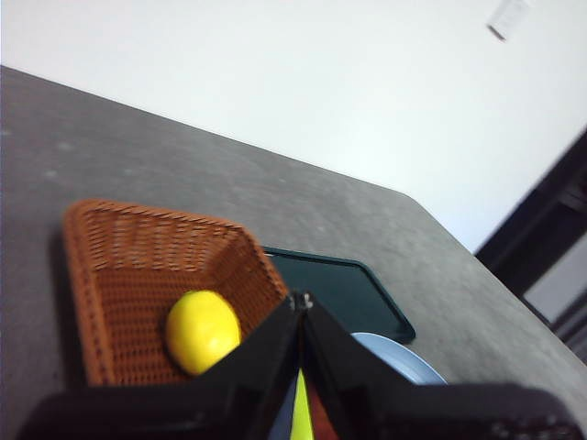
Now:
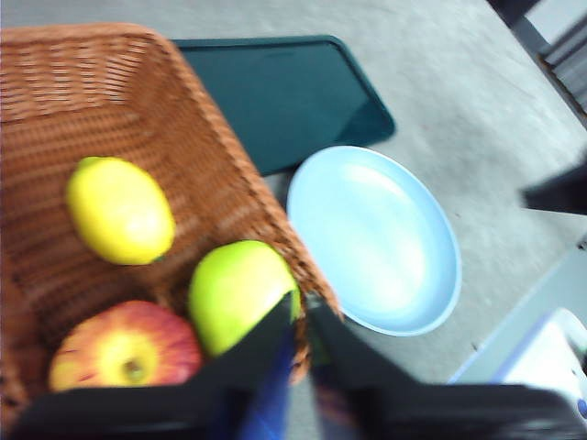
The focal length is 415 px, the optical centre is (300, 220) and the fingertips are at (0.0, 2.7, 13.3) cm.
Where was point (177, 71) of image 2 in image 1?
[256, 251]
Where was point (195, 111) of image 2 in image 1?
[265, 278]
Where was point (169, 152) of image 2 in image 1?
[237, 309]
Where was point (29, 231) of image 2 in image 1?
[131, 342]
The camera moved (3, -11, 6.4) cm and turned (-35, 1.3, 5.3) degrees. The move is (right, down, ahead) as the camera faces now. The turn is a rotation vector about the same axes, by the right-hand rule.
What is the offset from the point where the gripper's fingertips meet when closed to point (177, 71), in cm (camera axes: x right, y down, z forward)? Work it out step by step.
Same point in image 1: (256, 251)
Lens distortion: small
With the camera's turn undone = (256, 251) rotated by (35, -1.3, -5.3) degrees = (229, -21)
Parallax in y = -21 - 71 = -92 px
Pixels from centre = -21 - 220 = -241 px
Depth = (focal length · move down - pixels from centre · move ahead) / parallax = (415 · (-11) - (-241) · 6.4) / (-92) = (-4565 - (-1542.4)) / (-92) = -3022.6 / (-92) = 32.9 cm
Right of the camera = (x - centre x) · depth / focal length = (177 - 300) · 32.9 / 415 = -9.8 cm
Down from the camera = (y - centre y) · depth / focal length = (71 - 220) · 32.9 / 415 = -11.8 cm
From the fingertips = (right, down, depth) - fingertips = (-9.8, -11.8, 32.9) - (0.0, 2.7, 13.3) = (-9.8, -14.5, 19.6) cm
Between the fingers? no
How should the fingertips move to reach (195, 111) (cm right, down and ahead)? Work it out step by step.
Same point in image 1: (265, 278)
Lens distortion: small
With the camera's turn undone = (265, 278) rotated by (35, -1.3, -5.3) degrees = (244, 13)
Parallax in y = 13 - 111 = -98 px
Pixels from centre = 13 - 220 = -207 px
Depth = (focal length · move down - pixels from centre · move ahead) / parallax = (415 · (-11) - (-207) · 6.4) / (-98) = (-4565 - (-1324.8)) / (-98) = -3240.2 / (-98) = 33.1 cm
Right of the camera = (x - centre x) · depth / focal length = (195 - 300) · 33.1 / 415 = -8.4 cm
Down from the camera = (y - centre y) · depth / focal length = (111 - 220) · 33.1 / 415 = -8.7 cm
From the fingertips = (right, down, depth) - fingertips = (-8.4, -8.7, 33.1) - (0.0, 2.7, 13.3) = (-8.4, -11.4, 19.8) cm
Between the fingers? no
